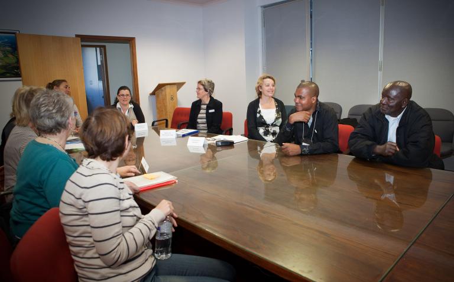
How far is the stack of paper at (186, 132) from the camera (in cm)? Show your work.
Edges: (176, 134), (198, 130)
True size ≈ 28.6 cm
Size in pixels = √((198 - 176)² + (134 - 130)²) = 22 px
Focal length ≈ 310 px
Distance from the camera = focal length × true size / size in pixels = 310 × 28.6 / 22 = 403.0 cm
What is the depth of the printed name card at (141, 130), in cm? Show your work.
Edges: (141, 123), (141, 137)
True size ≈ 19.2 cm
Size in pixels = 137 - 123 = 14 px
Distance from the camera = focal length × true size / size in pixels = 310 × 19.2 / 14 = 425.1 cm
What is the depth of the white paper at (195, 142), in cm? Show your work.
Edges: (187, 141), (205, 141)
True size ≈ 18.2 cm
Size in pixels = 205 - 187 = 18 px
Distance from the camera = focal length × true size / size in pixels = 310 × 18.2 / 18 = 313.4 cm
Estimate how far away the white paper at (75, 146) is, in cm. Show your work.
Edges: (65, 147), (84, 146)
True size ≈ 19.0 cm
Size in pixels = √((84 - 65)² + (147 - 146)²) = 19 px
Distance from the camera = focal length × true size / size in pixels = 310 × 19.0 / 19 = 310.0 cm
